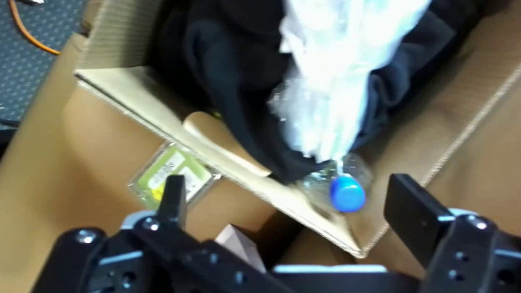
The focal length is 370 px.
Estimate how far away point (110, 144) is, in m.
0.614
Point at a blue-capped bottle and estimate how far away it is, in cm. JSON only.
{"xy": [347, 192], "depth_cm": 34.8}
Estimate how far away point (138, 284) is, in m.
0.116
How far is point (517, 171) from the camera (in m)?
0.269
